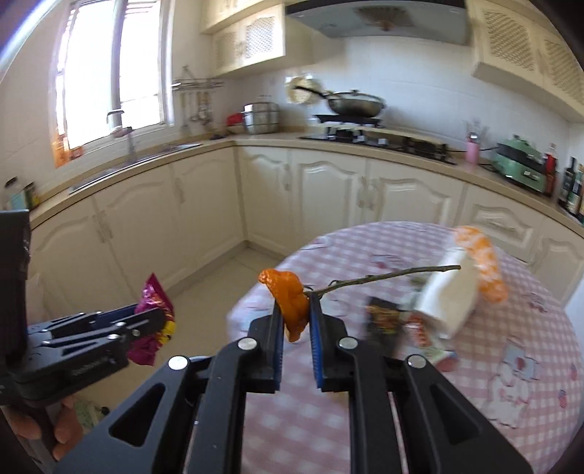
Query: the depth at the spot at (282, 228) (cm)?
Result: 133.1
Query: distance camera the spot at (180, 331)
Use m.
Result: 0.998
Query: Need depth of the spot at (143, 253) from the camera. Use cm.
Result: 96.6
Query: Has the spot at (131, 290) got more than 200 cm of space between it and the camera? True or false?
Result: false
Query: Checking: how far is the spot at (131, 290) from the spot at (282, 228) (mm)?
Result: 943
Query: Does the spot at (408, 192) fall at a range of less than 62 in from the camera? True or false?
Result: true
